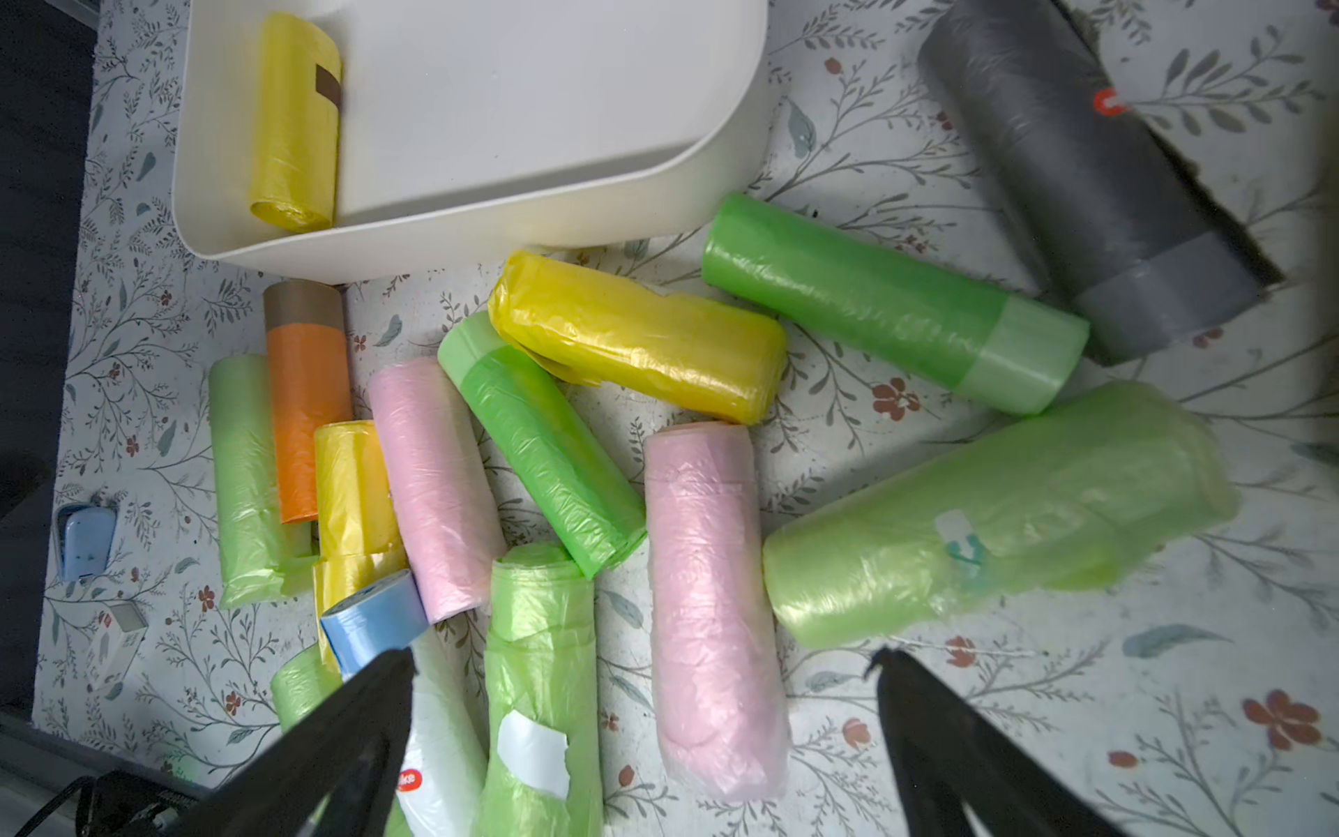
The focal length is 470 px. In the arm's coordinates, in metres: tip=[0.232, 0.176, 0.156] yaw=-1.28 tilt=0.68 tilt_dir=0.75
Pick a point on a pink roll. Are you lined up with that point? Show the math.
Pink roll: pixel (713, 601)
Where the gripper would land if lowered straight down: (739, 576)
Error right in the picture ≈ -0.011 m
Error up in the picture ≈ -0.010 m
Picture right, in the arm's axes = (cos(yaw), sin(yaw)) = (cos(-1.28), sin(-1.28)) = (0.287, -0.958)
Picture up, in the arm's axes = (-sin(yaw), cos(yaw)) = (0.958, 0.287)
Move = error right × picture right + error up × picture up = -0.011 × (0.287, -0.958) + (-0.010) × (0.958, 0.287) = (-0.013, 0.008) m
Goal = tip + move = (0.232, 0.176) + (-0.013, 0.008) = (0.219, 0.184) m
Length of the move = √((-0.013)² + 0.008²) = 0.015 m
Lined up (within 0.02 m)? 0.015 < 0.02, so yes
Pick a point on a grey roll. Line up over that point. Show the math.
Grey roll: pixel (1086, 183)
Where the gripper would land if lowered straight down: (739, 576)
Error right in the picture ≈ 0.129 m
Error up in the picture ≈ 0.139 m
Picture right, in the arm's axes = (cos(yaw), sin(yaw)) = (cos(-1.28), sin(-1.28)) = (0.287, -0.958)
Picture up, in the arm's axes = (-sin(yaw), cos(yaw)) = (0.958, 0.287)
Move = error right × picture right + error up × picture up = 0.129 × (0.287, -0.958) + 0.139 × (0.958, 0.287) = (0.170, -0.084) m
Goal = tip + move = (0.232, 0.176) + (0.170, -0.084) = (0.402, 0.092) m
Length of the move = √(0.170² + (-0.084)²) = 0.190 m
Already lined up (within 0.02 m)? 0.190 ≥ 0.02, so no
